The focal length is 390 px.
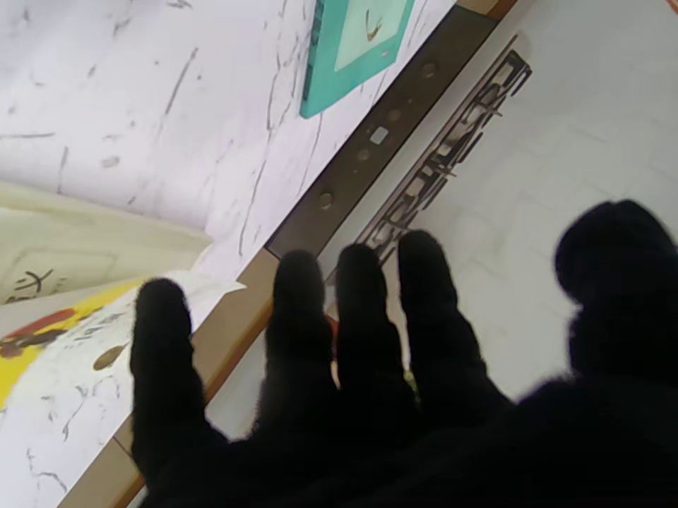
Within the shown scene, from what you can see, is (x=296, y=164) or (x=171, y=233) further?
(x=296, y=164)

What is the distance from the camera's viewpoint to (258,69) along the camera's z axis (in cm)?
26.5

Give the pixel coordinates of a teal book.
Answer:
[356, 49]

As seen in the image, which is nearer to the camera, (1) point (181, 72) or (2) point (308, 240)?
(1) point (181, 72)

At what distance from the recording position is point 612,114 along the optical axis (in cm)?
66.9

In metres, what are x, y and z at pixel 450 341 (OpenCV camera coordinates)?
(0.026, 0.021, 0.094)

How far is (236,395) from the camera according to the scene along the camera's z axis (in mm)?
556

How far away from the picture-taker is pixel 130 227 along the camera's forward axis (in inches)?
9.67

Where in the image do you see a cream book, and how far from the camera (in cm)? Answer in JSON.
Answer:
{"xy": [18, 248], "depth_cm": 17.9}

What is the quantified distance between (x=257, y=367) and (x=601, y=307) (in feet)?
1.807

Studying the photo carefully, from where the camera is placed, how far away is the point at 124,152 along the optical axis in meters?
0.205

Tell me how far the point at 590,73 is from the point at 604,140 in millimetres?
124

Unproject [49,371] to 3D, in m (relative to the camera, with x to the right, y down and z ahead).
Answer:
(-0.203, 0.082, 0.256)

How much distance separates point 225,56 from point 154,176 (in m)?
0.086

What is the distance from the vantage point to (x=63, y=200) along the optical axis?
188 mm

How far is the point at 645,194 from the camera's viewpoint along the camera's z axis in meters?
0.638

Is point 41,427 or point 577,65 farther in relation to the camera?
point 577,65

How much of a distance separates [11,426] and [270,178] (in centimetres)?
28.8

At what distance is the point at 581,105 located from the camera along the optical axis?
0.671 meters
